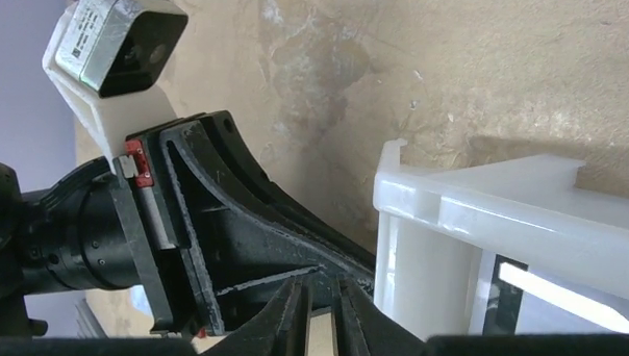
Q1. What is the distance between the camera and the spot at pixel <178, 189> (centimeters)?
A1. 19.3 cm

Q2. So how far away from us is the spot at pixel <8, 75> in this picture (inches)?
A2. 26.2 in

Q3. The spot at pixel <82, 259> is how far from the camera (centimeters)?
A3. 21.1 cm

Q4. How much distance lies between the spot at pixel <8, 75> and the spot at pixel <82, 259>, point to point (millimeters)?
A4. 594 mm

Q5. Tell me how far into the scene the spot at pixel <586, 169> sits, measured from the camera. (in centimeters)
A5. 14.7 cm

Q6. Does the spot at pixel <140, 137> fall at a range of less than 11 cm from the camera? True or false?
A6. false

